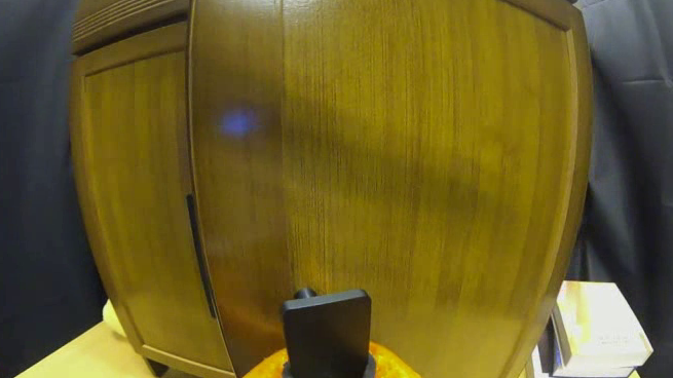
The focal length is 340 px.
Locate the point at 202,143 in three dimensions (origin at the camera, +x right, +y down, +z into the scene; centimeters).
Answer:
(-5.3, -2.1, 12.2)

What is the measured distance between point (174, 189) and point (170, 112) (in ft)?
0.290

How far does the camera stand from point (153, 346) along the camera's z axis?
0.410 metres

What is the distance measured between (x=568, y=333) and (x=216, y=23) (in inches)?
24.26

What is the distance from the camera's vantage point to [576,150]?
0.685ft

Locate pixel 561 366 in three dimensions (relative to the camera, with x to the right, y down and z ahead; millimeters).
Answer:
(362, 313, 361)

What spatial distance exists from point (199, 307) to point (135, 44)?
0.349 m

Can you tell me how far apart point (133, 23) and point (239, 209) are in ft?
1.046

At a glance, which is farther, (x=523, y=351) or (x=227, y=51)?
(x=523, y=351)

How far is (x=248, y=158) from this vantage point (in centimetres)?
13.1

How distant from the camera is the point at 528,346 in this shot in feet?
0.868

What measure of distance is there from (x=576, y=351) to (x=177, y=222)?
59.1 centimetres

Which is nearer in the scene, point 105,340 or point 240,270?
point 240,270

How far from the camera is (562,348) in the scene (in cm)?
38.2

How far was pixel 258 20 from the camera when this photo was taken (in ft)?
0.393

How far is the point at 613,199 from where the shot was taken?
76.7 centimetres

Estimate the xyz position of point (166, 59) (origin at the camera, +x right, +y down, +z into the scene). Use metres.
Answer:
(-0.167, -0.149, 0.275)

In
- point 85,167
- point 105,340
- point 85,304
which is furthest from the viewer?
point 85,304

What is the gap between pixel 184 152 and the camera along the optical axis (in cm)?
29.6

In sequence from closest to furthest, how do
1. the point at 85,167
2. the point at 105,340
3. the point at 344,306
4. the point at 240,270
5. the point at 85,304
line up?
the point at 344,306
the point at 240,270
the point at 85,167
the point at 105,340
the point at 85,304

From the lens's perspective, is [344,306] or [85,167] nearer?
[344,306]

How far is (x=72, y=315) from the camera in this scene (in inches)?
28.00

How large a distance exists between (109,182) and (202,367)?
314 millimetres
